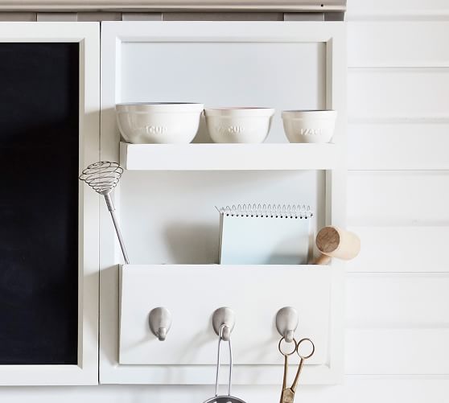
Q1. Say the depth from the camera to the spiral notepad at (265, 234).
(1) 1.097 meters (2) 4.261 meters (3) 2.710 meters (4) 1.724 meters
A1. (4) 1.724 meters

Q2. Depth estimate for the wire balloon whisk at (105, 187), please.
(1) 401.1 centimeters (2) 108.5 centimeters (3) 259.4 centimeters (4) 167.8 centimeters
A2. (4) 167.8 centimeters

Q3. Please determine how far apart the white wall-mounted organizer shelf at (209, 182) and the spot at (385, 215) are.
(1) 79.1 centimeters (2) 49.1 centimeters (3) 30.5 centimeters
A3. (3) 30.5 centimeters

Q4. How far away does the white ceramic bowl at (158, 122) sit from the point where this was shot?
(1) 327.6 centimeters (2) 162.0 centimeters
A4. (2) 162.0 centimeters

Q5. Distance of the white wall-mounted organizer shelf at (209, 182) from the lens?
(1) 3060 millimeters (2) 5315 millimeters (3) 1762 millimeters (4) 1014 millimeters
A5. (3) 1762 millimeters

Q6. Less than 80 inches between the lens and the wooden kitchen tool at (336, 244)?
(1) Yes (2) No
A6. (1) Yes

